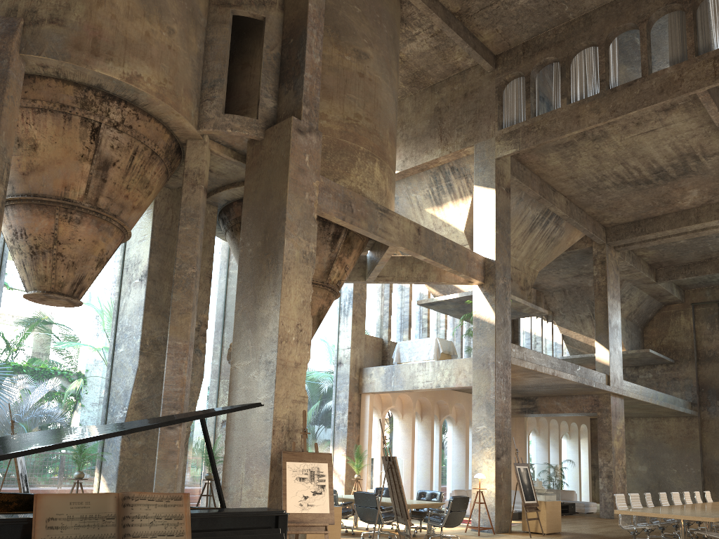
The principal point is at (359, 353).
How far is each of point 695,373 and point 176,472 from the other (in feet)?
79.7

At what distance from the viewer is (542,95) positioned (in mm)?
18119

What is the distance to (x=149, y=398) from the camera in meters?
11.1

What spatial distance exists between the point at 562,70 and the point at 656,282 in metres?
13.0

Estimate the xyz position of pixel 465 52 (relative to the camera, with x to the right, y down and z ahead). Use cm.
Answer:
(265, -748, 1535)

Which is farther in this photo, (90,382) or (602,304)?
(90,382)

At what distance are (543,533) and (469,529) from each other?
5.36 feet

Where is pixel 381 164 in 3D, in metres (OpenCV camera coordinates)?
(0.44, -3.75, 12.27)

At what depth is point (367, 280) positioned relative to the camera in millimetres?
14695

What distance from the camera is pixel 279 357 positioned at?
860cm

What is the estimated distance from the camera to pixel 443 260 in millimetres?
13383

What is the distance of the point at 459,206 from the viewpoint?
663 inches

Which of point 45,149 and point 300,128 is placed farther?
point 300,128

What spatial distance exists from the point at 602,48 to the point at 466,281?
5.77 m

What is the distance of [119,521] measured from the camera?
1498mm

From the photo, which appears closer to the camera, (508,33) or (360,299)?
(508,33)

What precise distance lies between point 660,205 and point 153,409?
15709mm

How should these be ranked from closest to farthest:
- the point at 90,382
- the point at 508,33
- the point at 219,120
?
the point at 219,120
the point at 508,33
the point at 90,382

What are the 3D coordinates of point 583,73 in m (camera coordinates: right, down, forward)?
(5.11, -6.39, 14.10)

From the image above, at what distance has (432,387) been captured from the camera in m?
15.6

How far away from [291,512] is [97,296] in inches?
1568

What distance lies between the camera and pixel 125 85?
8383 millimetres

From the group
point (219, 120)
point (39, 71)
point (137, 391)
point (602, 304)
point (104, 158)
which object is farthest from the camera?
point (602, 304)
